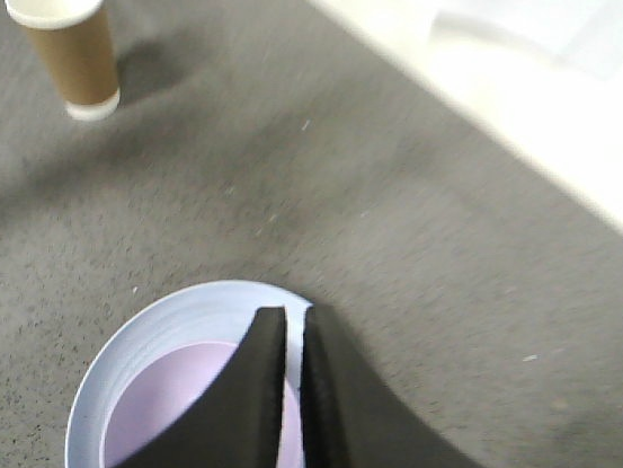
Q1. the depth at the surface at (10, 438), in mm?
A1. It's about 417 millimetres away.

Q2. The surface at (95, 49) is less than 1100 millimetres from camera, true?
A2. Yes

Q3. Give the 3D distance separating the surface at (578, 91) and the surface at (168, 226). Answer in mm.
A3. They're about 395 millimetres apart.

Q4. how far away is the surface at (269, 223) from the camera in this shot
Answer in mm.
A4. I'd say 530 millimetres.

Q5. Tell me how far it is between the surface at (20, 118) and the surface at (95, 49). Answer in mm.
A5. It comes to 129 millimetres.

